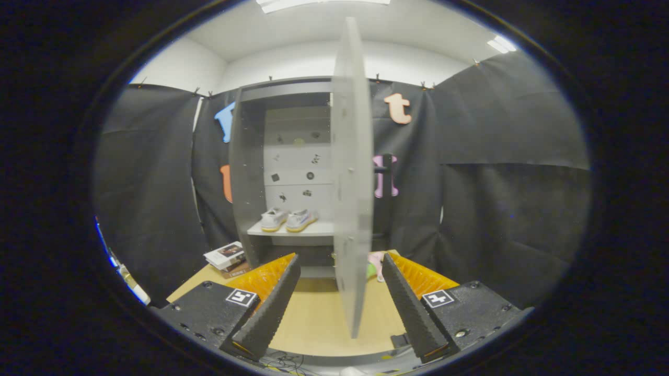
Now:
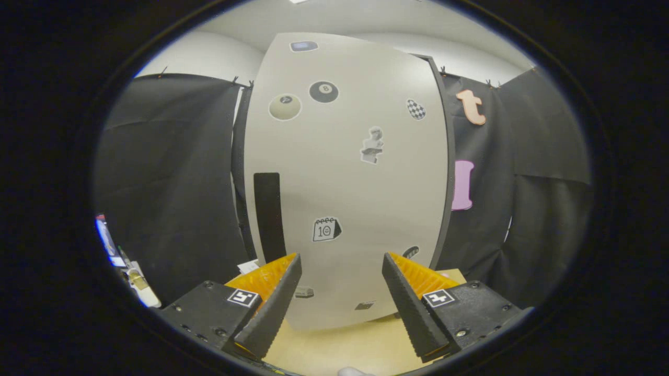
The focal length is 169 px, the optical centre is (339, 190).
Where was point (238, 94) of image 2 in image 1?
[198, 104]
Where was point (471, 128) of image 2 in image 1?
[396, 127]
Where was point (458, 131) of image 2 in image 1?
[381, 131]
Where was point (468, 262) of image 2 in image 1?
[408, 244]
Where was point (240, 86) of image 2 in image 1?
[200, 97]
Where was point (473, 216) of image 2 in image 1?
[403, 203]
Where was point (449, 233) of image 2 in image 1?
[380, 218]
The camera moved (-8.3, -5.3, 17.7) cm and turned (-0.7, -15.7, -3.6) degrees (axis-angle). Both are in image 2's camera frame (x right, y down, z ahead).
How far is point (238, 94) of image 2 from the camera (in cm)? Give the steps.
In image 1: (198, 104)
Lens distortion: too large to triangulate
Depth ≈ 82.3 cm
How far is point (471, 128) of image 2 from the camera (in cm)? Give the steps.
In image 1: (396, 127)
Lens distortion: too large to triangulate
Depth ≈ 61.8 cm
